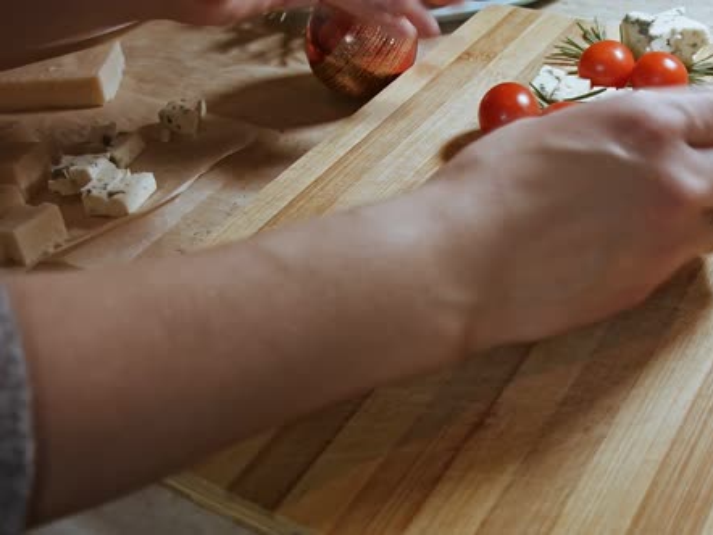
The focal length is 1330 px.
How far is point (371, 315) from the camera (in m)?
0.44
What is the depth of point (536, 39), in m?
0.73
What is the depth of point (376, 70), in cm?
69.5
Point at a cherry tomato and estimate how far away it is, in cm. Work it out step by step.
Pixel: (607, 63)
Edges: (579, 65), (633, 63)
Size in the image = sqrt((633 - 579)**2 + (65 - 63)**2) = 54 px
True size ~ 2.7 cm
Depth = focal length * true size / size in the image = 1330 * 2.7 / 54 = 66.5 cm
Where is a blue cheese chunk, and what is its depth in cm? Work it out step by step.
Pixel: (665, 34)
Edges: (621, 29), (708, 39)
Size in the image = sqrt((708 - 621)**2 + (39 - 29)**2) = 88 px
True size ~ 4.6 cm
Depth = focal length * true size / size in the image = 1330 * 4.6 / 88 = 69.5 cm
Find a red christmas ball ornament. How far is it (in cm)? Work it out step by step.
Pixel: (355, 53)
Edges: (307, 34), (404, 71)
Size in the image = sqrt((404 - 307)**2 + (71 - 34)**2) = 104 px
True size ~ 5.4 cm
Depth = focal length * true size / size in the image = 1330 * 5.4 / 104 = 69.1 cm
